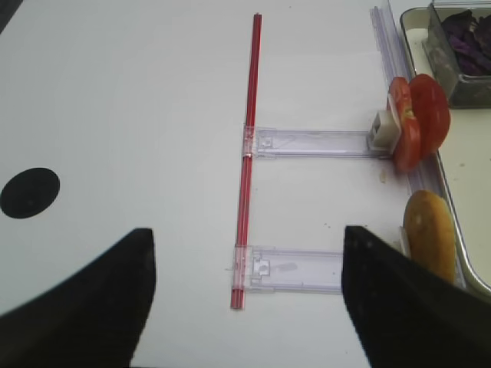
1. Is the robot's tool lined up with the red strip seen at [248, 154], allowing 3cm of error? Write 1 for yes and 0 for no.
0
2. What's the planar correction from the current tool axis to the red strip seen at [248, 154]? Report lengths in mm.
right: 4 and down: 65
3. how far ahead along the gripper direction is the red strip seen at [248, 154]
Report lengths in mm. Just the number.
275
